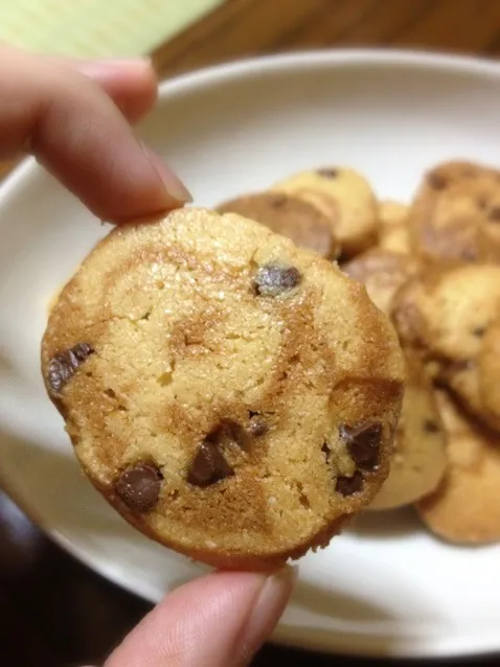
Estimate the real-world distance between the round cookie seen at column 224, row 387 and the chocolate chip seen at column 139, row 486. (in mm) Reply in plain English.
The distance is about 18 mm.
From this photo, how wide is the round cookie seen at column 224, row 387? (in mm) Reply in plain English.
About 51 mm across.
